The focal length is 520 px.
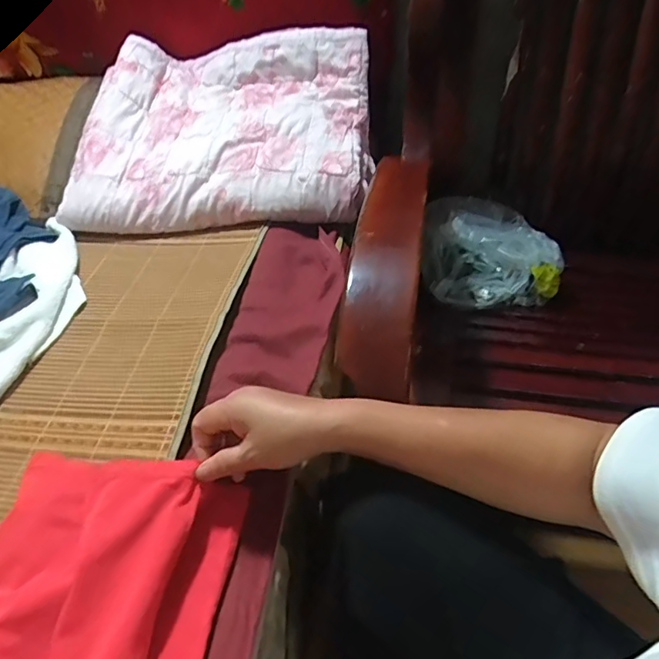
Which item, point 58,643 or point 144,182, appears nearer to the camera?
point 58,643

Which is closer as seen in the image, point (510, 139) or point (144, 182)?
point (144, 182)

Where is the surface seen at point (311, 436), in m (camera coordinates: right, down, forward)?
(-0.014, 0.086, 0.415)

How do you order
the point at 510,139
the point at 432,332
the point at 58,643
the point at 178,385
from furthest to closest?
the point at 510,139 > the point at 432,332 > the point at 178,385 > the point at 58,643

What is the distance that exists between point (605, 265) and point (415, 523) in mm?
676

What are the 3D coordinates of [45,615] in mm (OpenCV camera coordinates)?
(-210, 211, 385)

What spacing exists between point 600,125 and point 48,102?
983mm

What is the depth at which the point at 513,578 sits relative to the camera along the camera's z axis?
1.336ft

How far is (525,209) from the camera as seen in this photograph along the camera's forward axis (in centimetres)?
109.1

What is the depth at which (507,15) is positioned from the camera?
83.3 centimetres

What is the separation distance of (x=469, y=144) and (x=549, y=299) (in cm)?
32.5

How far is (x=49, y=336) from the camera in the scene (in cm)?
61.7

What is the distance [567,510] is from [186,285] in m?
0.486

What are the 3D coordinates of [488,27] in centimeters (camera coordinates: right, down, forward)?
(26.8, -50.9, 87.7)

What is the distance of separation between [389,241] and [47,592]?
430 mm

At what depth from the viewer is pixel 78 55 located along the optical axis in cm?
93.5

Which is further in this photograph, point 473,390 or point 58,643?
point 473,390

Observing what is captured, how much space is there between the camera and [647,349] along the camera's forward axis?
73.6 centimetres

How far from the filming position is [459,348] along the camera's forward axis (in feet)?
2.476

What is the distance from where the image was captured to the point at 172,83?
86.5cm

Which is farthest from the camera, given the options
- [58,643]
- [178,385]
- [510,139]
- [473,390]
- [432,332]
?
[510,139]

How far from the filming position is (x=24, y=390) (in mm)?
576

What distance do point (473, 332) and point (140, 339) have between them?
47.1 cm
